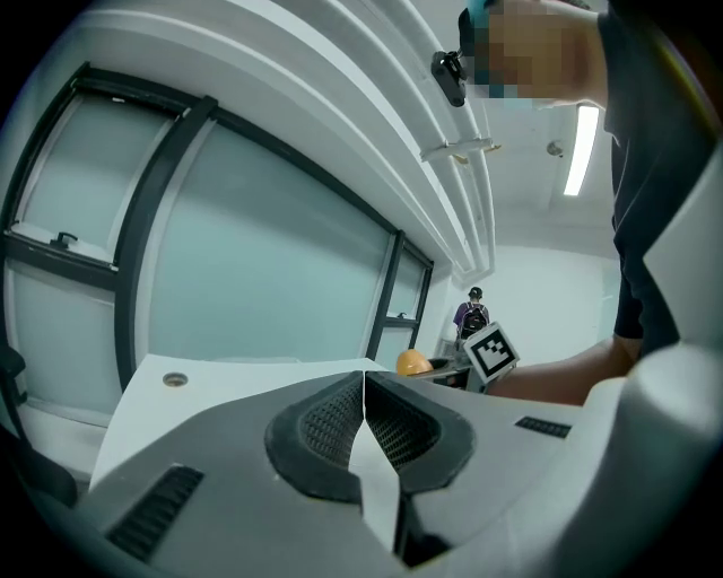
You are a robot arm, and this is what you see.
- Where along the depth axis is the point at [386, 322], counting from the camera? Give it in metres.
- 1.754 m
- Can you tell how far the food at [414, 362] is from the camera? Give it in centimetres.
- 28.6 cm
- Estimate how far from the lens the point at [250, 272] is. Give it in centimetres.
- 84.2 cm
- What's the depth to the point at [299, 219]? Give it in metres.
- 1.006 m
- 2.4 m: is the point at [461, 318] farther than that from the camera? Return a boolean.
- false
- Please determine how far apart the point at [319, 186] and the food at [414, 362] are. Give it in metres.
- 1.199 m
